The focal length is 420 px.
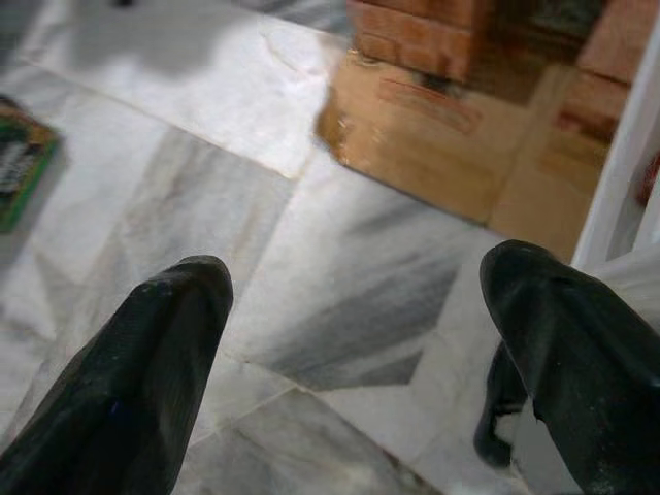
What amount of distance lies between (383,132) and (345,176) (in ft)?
0.305

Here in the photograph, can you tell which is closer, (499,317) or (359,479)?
(499,317)

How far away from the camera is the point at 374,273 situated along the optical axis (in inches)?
25.74

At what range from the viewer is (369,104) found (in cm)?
68.6

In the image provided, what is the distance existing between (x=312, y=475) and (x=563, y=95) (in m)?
0.684

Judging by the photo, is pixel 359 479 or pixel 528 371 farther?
pixel 359 479

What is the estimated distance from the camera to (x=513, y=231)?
0.617m

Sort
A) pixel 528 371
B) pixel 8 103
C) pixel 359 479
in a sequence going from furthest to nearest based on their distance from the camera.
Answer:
1. pixel 8 103
2. pixel 359 479
3. pixel 528 371

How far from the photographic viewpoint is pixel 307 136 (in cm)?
71.4

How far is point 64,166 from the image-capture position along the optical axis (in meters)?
0.844

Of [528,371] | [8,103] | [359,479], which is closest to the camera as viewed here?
[528,371]

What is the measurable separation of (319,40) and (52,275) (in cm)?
66.9

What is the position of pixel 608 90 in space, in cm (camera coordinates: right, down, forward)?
(39.1, -22.3, 58.6)

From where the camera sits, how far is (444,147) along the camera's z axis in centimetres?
64.9

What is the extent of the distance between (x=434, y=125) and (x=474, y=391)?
1.336ft

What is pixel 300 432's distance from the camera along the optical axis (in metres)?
0.637

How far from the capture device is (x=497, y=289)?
3.70 inches

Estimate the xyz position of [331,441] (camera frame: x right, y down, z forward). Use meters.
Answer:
(-0.003, 0.294, 0.626)

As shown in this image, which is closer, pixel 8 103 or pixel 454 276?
pixel 454 276

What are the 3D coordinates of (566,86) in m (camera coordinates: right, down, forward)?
(0.350, -0.242, 0.620)

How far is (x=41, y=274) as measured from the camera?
0.799 meters

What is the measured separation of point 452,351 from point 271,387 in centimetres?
28.4

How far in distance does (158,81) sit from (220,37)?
152 mm
